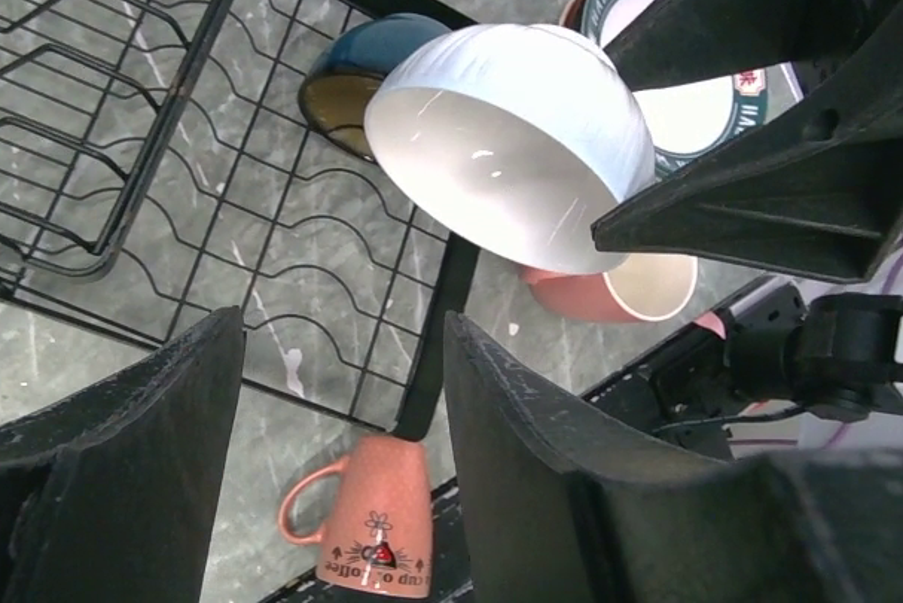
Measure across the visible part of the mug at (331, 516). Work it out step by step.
Actual size ≈ 9.7 cm
Edge pixels: (278, 516), (430, 516)
Size in the image = 430 − 278 = 152 px
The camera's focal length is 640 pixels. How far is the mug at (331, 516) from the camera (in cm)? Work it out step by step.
Depth = focal length × actual size / size in the image = 640 × 9.7 / 152 = 40.8 cm
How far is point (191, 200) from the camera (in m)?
0.429
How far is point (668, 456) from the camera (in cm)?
6.5
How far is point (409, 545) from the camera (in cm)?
37.7
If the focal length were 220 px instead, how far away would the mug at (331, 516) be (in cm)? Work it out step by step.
Depth = focal length × actual size / size in the image = 220 × 9.7 / 152 = 14.0 cm
